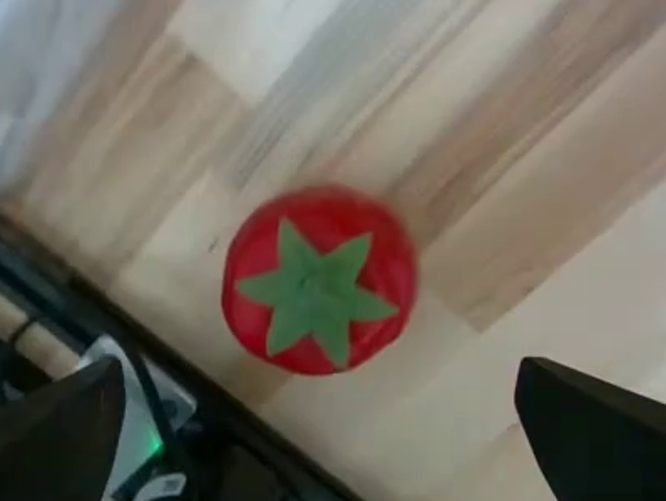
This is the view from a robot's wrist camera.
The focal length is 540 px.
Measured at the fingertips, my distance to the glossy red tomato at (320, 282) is 59 mm.
